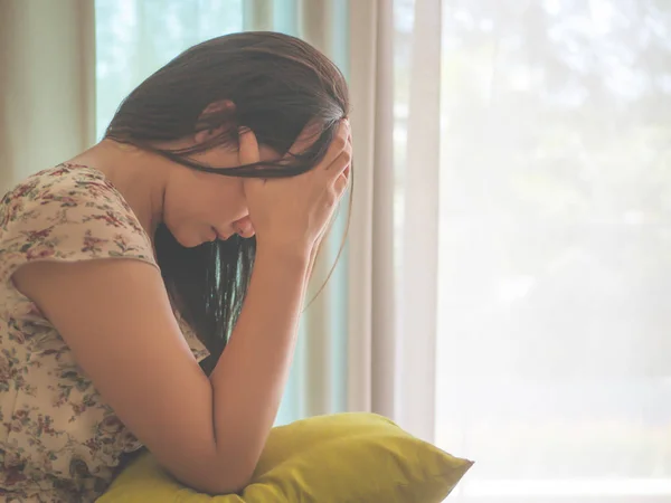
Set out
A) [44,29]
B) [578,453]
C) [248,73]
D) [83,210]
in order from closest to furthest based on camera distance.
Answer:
1. [83,210]
2. [248,73]
3. [44,29]
4. [578,453]

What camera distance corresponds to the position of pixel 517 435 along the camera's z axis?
1822 millimetres

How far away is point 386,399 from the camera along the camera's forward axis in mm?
1714

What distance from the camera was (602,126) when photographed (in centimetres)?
179

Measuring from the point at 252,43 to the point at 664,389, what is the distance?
4.93 ft

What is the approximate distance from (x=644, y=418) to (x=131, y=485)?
4.93 ft

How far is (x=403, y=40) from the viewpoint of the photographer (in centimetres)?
169

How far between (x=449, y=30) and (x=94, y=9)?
0.83 m

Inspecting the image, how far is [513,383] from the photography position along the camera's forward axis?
1813mm

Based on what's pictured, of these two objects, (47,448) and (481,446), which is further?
(481,446)

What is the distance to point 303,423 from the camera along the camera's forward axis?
89cm

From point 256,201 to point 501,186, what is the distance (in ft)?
3.43

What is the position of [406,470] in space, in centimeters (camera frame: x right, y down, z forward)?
(8, 25, 80)

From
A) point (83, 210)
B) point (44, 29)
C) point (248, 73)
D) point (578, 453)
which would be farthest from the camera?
point (578, 453)

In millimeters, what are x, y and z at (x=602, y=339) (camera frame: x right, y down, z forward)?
(684, 225, 1826)

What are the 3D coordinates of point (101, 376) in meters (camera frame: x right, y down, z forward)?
(-0.23, 0.12, 0.71)

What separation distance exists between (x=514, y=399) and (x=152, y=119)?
129cm

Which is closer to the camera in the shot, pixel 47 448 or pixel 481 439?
pixel 47 448

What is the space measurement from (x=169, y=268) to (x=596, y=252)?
1166 mm

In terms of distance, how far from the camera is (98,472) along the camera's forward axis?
0.84 meters

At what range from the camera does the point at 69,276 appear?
2.31 ft

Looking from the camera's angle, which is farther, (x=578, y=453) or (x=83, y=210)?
(x=578, y=453)

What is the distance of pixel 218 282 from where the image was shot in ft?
3.74
